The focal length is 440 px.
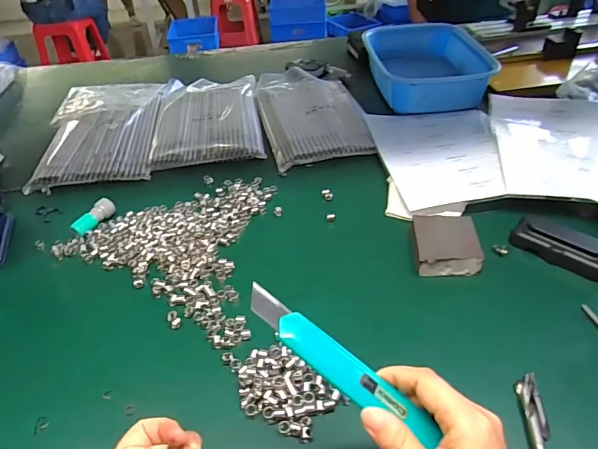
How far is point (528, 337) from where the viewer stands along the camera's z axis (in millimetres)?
436

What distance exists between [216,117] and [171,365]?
504mm

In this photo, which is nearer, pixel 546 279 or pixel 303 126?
pixel 546 279

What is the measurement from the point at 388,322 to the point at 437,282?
0.076 meters

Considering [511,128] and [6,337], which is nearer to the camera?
[6,337]

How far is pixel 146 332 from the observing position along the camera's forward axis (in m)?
0.458

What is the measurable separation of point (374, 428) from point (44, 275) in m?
0.454

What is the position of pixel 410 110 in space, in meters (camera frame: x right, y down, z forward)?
(0.203, -0.207, 0.801)

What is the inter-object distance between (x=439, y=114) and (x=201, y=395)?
643 mm

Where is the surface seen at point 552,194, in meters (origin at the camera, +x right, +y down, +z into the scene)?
(0.315, -0.037, 0.549)

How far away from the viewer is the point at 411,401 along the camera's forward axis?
0.920ft

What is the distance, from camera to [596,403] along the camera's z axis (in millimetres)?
374

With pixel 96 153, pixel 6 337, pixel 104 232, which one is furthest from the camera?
pixel 96 153

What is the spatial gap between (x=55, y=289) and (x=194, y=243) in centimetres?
16.8

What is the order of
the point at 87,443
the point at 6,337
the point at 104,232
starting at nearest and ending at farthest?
1. the point at 87,443
2. the point at 6,337
3. the point at 104,232

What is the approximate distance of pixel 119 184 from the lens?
0.680 m

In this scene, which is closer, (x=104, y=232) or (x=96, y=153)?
(x=104, y=232)

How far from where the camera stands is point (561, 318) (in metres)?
0.444

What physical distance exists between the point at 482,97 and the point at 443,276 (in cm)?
47.7

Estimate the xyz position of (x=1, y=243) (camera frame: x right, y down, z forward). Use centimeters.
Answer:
(-39.1, 2.5, 57.9)

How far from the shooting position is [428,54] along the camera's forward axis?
40.48 inches

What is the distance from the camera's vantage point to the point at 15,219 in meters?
0.620

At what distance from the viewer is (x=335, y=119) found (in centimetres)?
77.7
